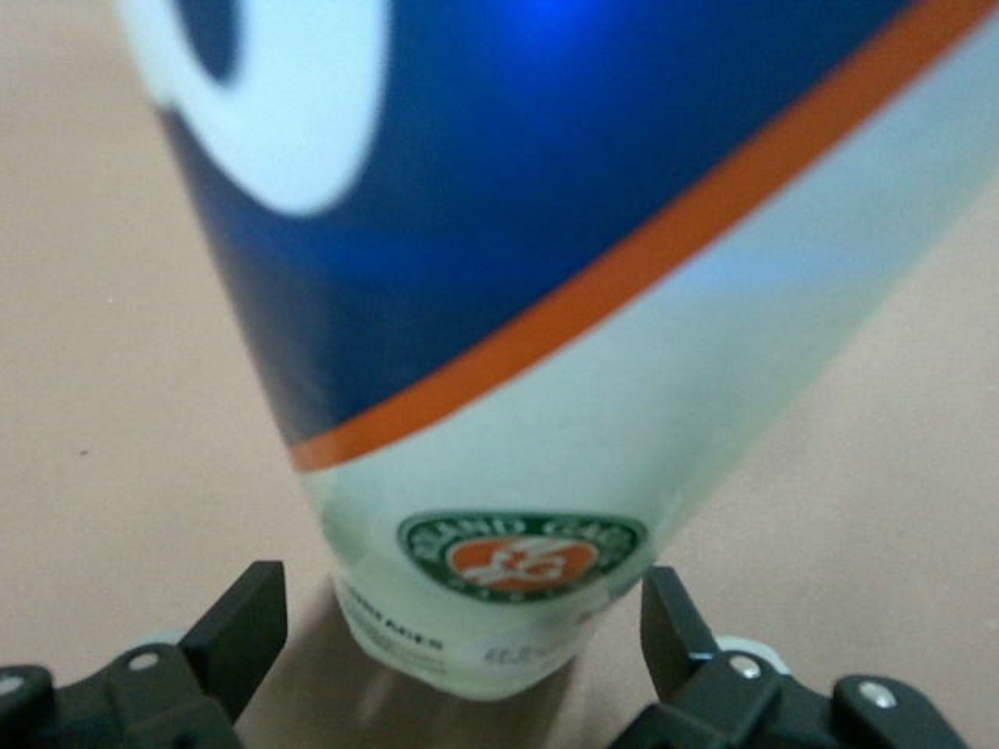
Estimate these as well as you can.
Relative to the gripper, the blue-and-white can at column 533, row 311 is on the right.
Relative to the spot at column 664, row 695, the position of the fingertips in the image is higher.
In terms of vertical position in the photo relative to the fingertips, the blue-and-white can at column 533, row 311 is further up.
